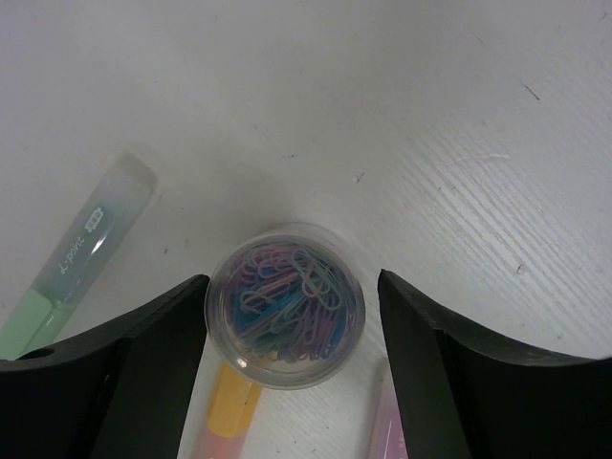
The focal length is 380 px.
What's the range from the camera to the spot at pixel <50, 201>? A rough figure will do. The spot at pixel <50, 201> sits 19 centimetres from the camera.
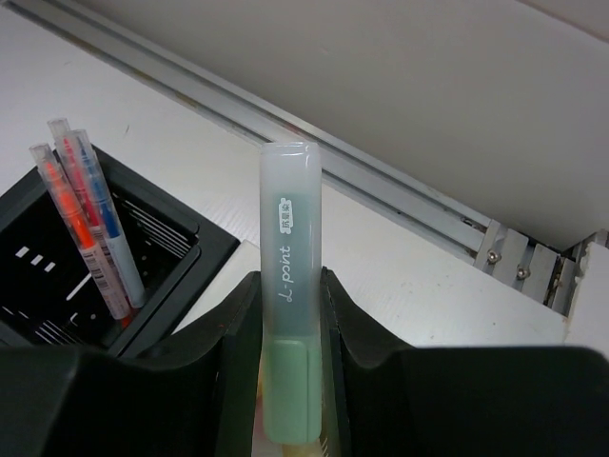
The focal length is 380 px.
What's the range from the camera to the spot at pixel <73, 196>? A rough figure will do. The spot at pixel <73, 196> sits 18 centimetres from the camera.
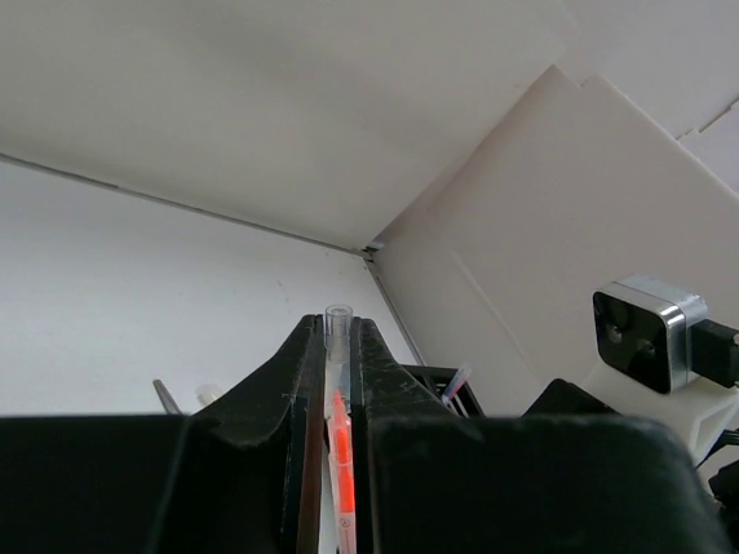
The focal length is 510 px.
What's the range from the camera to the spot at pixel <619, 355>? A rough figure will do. The spot at pixel <619, 355> sits 24 centimetres from the camera.
